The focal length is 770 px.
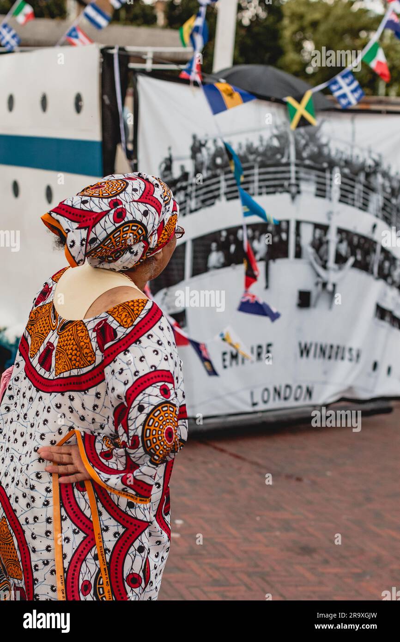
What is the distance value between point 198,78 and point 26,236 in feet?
6.07

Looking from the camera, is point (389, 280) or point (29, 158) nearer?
point (29, 158)

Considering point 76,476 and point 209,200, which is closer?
point 76,476

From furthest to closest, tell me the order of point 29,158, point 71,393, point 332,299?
1. point 332,299
2. point 29,158
3. point 71,393

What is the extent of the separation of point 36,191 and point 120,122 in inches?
36.2

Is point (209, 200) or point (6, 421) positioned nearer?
point (6, 421)

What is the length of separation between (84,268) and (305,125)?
5.20 m

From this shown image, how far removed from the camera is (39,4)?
2972 cm

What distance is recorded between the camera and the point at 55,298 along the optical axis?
214cm

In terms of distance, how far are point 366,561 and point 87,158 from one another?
3.44m

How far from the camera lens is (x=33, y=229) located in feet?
20.2

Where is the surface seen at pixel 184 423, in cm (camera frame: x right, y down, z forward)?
(-4, 28, 208)

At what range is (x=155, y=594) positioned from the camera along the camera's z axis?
7.05ft

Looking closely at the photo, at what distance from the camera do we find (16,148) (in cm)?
621

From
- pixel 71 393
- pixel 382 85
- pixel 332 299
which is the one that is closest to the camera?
pixel 71 393

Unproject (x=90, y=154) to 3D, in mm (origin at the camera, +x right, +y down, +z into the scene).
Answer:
(-818, -1250, 5734)

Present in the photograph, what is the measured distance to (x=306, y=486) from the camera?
584 cm

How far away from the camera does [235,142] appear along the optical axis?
648cm

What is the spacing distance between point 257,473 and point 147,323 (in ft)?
14.2

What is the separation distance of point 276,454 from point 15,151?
11.0 feet

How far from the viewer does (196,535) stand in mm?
4812

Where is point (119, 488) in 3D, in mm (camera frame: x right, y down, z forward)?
(-209, 434, 1986)

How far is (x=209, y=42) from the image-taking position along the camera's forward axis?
93.8 ft
